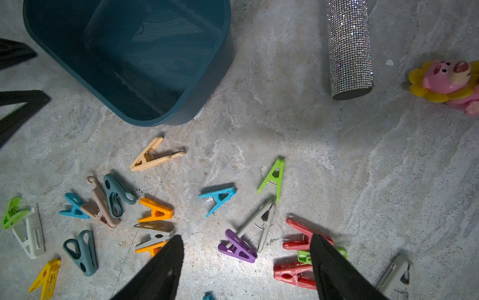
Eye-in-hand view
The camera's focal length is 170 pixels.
How far must I push the gripper forward so the fingertips line up with the purple clothespin at [237, 246] in millimetres? Leave out the unit.
=> 70
How far forward along the approach axis does the glittery cylinder at [348, 46] sit relative to the gripper's fingertips in millimetres? Leave out the unit.
=> 141
Measure the sideways offset of the glittery cylinder at [348, 46] from the jaws. Use millimetres.
=> right by 111
From the wrist cam's point of view, where is the purple clothespin at [237, 246] relative to the gripper's aim, horizontally and vertically in millimetres?
=> left by 6, then down by 102
